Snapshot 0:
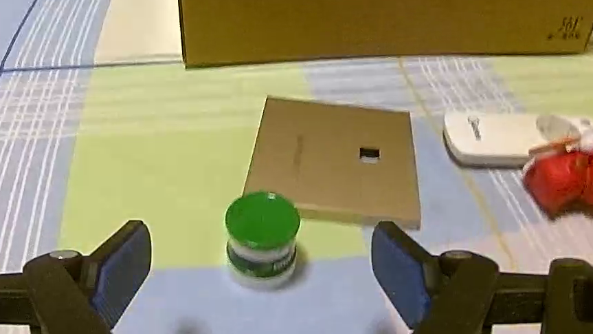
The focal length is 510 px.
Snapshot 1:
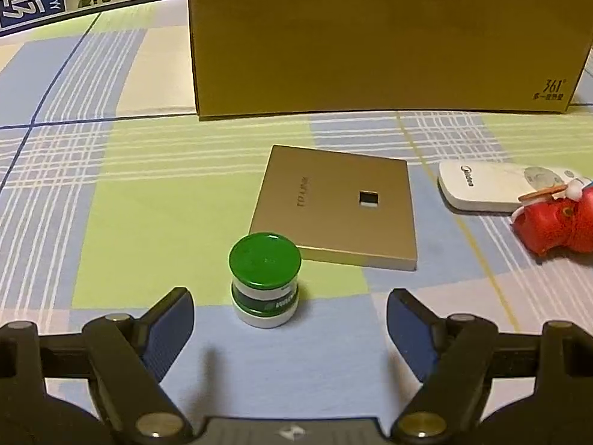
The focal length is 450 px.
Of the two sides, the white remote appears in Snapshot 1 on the right.
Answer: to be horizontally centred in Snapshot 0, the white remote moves left.
